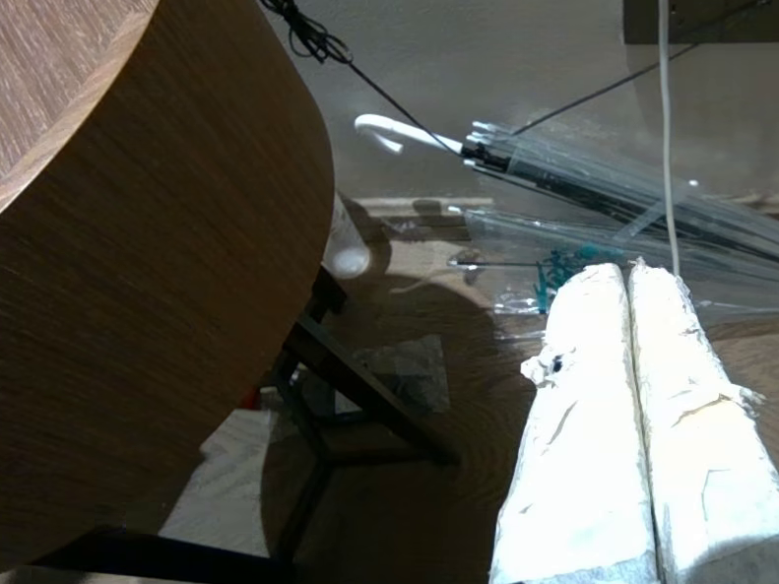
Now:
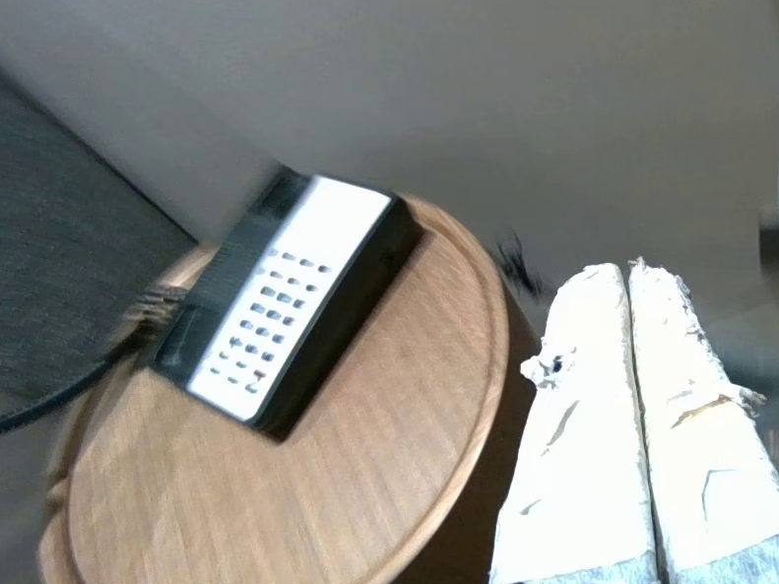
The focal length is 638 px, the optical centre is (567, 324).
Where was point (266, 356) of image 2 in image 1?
out of view
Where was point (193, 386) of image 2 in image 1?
out of view
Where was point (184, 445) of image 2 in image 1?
out of view
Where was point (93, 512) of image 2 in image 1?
out of view
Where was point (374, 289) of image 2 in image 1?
out of view
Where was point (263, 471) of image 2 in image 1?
out of view
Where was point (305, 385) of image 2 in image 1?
out of view
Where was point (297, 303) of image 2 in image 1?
out of view
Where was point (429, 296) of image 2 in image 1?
out of view
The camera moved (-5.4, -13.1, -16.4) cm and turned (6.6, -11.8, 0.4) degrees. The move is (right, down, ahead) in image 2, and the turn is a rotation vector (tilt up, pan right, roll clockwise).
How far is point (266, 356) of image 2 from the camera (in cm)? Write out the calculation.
In image 1: out of view, so can't triangulate
Estimated depth ≈ 46.7 cm
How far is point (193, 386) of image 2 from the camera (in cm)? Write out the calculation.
In image 1: out of view, so can't triangulate
Estimated depth ≈ 48.1 cm
